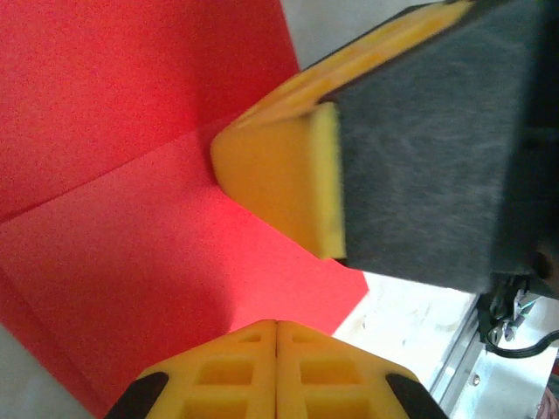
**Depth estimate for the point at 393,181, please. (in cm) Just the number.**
6.3

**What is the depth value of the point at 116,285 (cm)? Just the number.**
8.0

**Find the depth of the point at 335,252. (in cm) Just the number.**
7.2

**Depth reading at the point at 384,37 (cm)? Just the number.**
7.6

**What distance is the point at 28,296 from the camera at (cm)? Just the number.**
6.8

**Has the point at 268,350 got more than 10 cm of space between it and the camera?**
no

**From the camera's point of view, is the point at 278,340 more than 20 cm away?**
no

